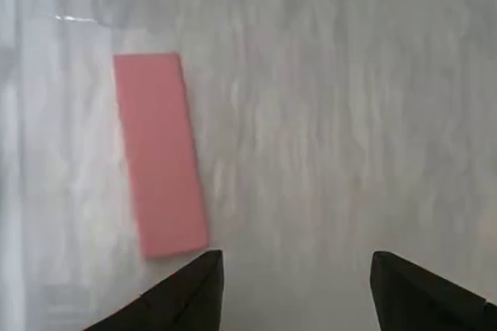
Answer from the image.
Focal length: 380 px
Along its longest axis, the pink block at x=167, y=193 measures 7 cm.
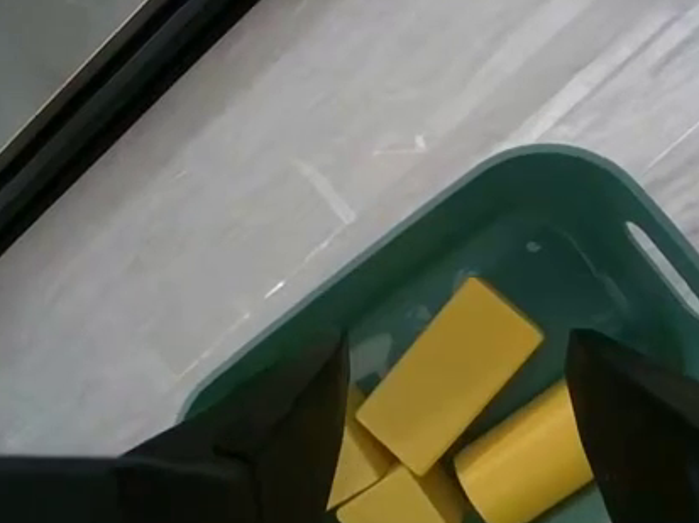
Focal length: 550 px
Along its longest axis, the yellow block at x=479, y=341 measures 6 cm.
